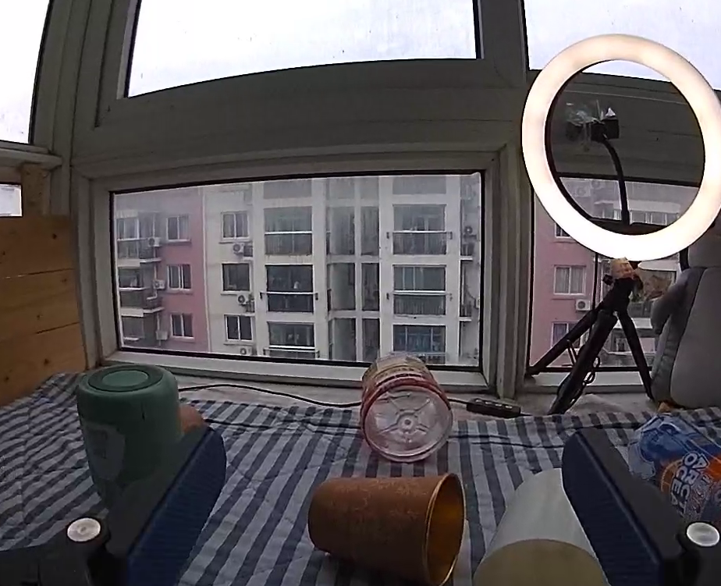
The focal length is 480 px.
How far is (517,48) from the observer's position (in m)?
0.576

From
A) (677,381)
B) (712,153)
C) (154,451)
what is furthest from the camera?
(677,381)

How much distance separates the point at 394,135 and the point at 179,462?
58.3 centimetres

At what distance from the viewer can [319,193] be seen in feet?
2.328

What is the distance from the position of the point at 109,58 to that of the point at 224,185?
34.0cm

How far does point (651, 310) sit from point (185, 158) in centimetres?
70.9

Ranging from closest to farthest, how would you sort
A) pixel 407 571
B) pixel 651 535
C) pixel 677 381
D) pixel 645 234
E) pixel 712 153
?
pixel 651 535 < pixel 407 571 < pixel 712 153 < pixel 645 234 < pixel 677 381

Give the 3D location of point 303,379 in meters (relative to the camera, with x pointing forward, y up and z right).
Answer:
(0.704, -0.128, -0.084)

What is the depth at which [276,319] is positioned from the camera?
75.2 centimetres

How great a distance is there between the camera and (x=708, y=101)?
35.4 centimetres

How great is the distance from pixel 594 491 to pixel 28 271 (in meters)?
0.789

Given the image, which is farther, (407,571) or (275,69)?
(275,69)

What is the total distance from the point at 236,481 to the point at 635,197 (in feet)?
1.913

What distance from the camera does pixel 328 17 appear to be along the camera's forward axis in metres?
0.640

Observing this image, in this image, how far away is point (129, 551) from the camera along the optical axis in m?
0.067

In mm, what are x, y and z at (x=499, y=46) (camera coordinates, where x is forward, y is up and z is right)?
(580, 340, 186)

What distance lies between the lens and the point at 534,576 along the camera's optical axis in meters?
0.198

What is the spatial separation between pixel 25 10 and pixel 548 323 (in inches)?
40.97

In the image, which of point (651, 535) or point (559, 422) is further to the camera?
point (559, 422)

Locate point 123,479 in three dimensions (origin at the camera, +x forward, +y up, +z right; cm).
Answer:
(28.2, -12.5, -16.3)

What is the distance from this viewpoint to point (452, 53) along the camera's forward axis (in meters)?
0.612

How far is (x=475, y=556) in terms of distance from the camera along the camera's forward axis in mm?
285

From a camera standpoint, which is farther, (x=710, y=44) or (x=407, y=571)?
(x=710, y=44)
